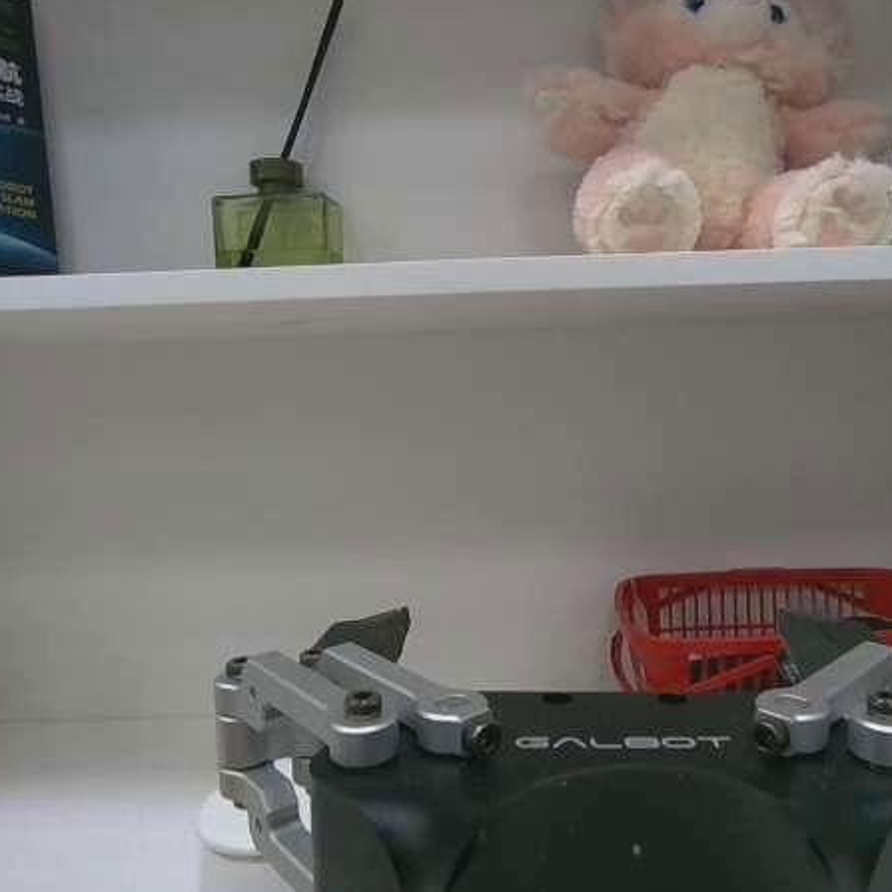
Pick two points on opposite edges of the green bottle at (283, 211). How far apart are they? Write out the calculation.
Real size ≈ 9.6 cm
Endpoints: (214, 214), (340, 209)
Size in pixels = √((340 - 214)² + (214 - 209)²) = 126 px
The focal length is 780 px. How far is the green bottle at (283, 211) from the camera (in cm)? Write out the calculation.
Depth = focal length · real size / size in pixels = 780 · 9.6 / 126 = 59.4 cm
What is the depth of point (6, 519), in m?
0.667
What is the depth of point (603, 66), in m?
0.629
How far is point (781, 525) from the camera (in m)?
0.665
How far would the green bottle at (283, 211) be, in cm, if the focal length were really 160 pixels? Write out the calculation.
Depth = focal length · real size / size in pixels = 160 · 9.6 / 126 = 12.2 cm
